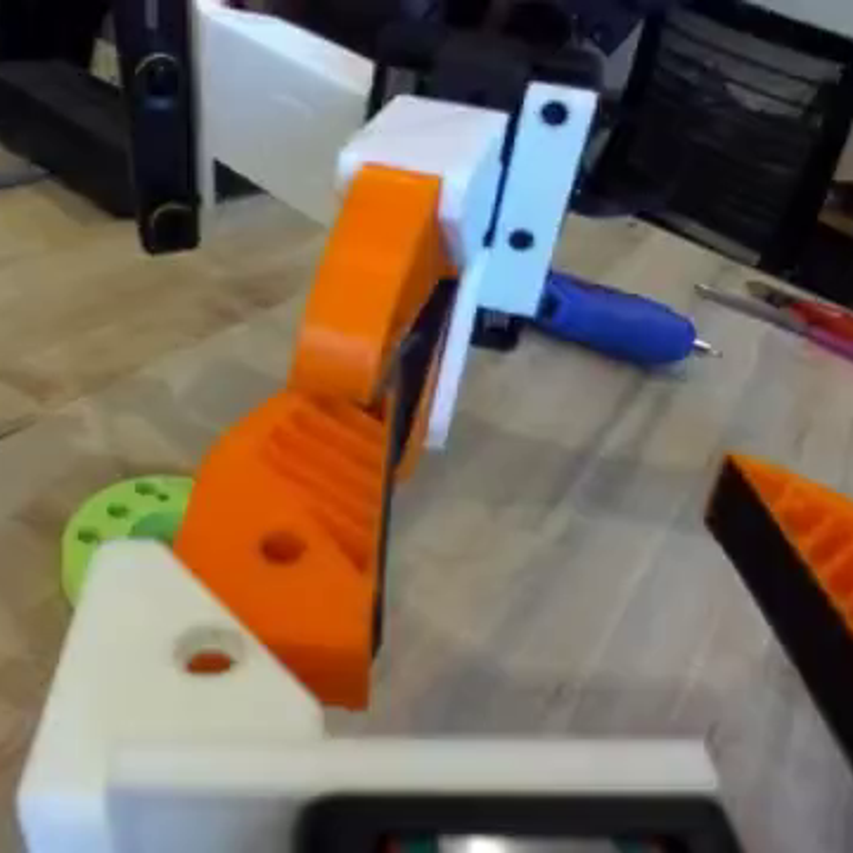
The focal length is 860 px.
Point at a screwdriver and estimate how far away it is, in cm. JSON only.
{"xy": [621, 323], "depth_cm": 61.0}
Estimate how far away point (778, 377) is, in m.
0.681
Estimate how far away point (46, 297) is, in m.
0.524
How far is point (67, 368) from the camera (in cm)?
47.2
